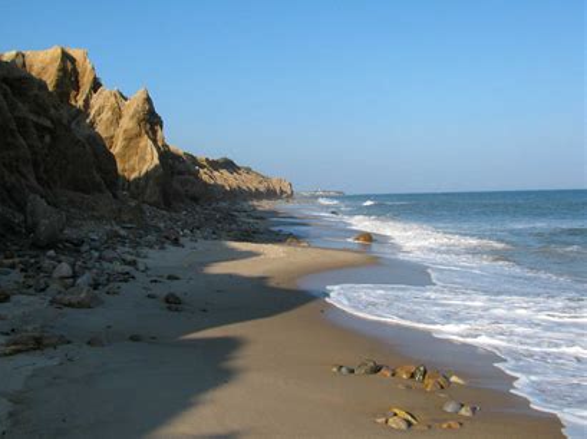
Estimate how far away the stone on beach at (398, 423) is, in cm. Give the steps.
Opposite edges: (386, 419), (410, 427)
Physical size ≈ 20.8 cm
Size in the image = √((410 − 386)² + (427 − 419)²) = 25 px
Focal length ≈ 590 px
Distance from the camera = focal length × physical size ÷ size in the image = 590 × 20.8 ÷ 25 = 490.9 cm
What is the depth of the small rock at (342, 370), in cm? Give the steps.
Opposite edges: (332, 368), (355, 372)
Physical size ≈ 27.3 cm
Size in the image = √((355 − 332)² + (372 − 368)²) = 23 px
Distance from the camera = focal length × physical size ÷ size in the image = 590 × 27.3 ÷ 23 = 700.3 cm
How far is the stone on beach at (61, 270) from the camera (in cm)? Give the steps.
Opposite edges: (52, 273), (73, 273)
Physical size ≈ 36.3 cm
Size in the image = 73 − 52 = 21 px
Distance from the camera = focal length × physical size ÷ size in the image = 590 × 36.3 ÷ 21 = 1019.9 cm
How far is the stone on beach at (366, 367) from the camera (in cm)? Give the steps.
Opposite edges: (354, 367), (382, 367)
Physical size ≈ 32.1 cm
Size in the image = 382 − 354 = 28 px
Distance from the camera = focal length × physical size ÷ size in the image = 590 × 32.1 ÷ 28 = 676.4 cm
